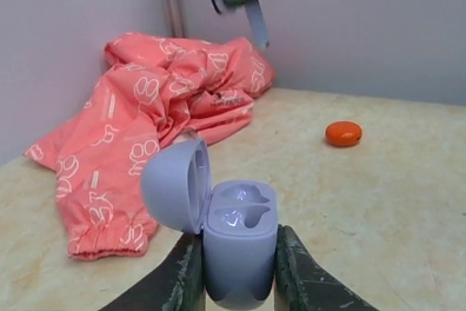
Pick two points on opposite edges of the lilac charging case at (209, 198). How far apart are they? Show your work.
Real span ≈ 4.7 cm
Opposite edges: (171, 146), (271, 284)
Span in the image = √((271 - 171)² + (284 - 146)²) = 170 px
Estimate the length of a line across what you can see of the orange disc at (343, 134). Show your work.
Real span ≈ 4.8 cm
Opposite edges: (325, 134), (361, 134)
Span in the image = 361 - 325 = 36 px
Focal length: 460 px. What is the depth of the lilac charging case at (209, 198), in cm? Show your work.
Distance = focal length × real span / span in the image = 460 × 4.7 / 170 = 12.7 cm
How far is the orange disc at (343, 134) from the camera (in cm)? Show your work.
Distance = focal length × real span / span in the image = 460 × 4.8 / 36 = 61.3 cm
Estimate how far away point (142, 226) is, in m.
0.474
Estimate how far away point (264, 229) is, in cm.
12.0
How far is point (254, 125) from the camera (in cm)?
70.6
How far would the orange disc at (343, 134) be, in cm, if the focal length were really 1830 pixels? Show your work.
Distance = focal length × real span / span in the image = 1830 × 4.8 / 36 = 244.0 cm
